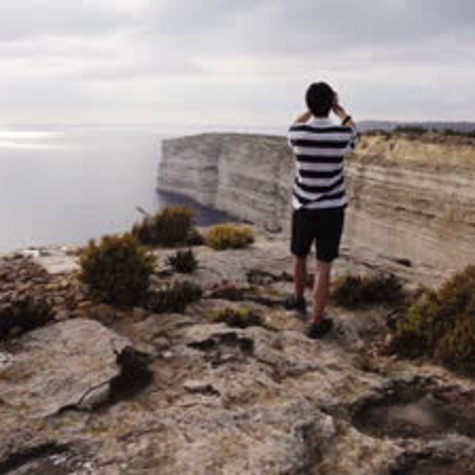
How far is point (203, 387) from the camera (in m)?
4.16
